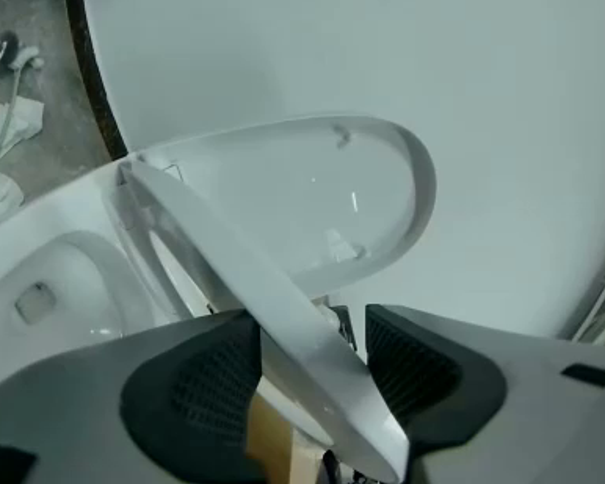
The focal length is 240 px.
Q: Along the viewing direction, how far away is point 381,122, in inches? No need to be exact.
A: Roughly 15 inches.
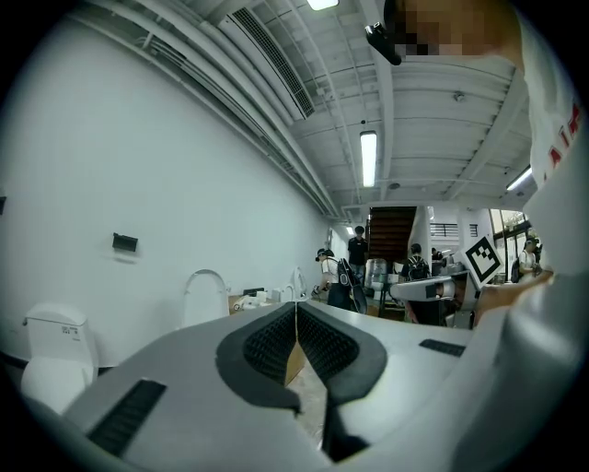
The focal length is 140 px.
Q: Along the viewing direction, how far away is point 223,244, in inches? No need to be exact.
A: Roughly 51 inches.
